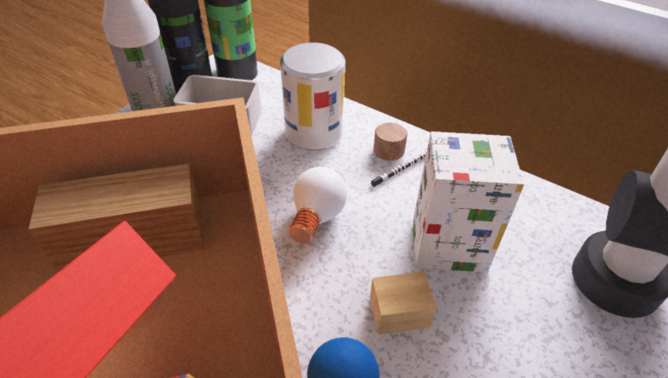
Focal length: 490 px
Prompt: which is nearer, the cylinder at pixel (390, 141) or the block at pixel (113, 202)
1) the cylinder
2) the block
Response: 2) the block

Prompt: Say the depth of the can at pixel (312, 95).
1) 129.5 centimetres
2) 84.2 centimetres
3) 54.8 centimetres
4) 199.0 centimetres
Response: 3) 54.8 centimetres

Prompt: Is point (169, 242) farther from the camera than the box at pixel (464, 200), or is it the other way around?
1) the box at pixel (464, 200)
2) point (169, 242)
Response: 2) point (169, 242)

